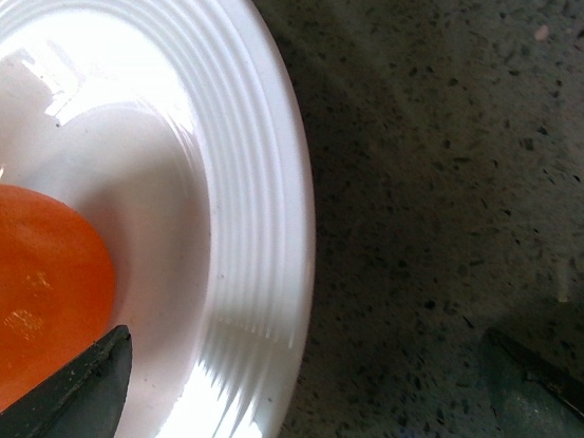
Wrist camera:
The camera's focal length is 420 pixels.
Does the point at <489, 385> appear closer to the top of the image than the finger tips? no
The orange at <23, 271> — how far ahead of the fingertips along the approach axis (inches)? 0.8 in
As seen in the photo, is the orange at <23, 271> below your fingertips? no
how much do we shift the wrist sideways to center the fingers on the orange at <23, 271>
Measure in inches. 3.0 in to the left
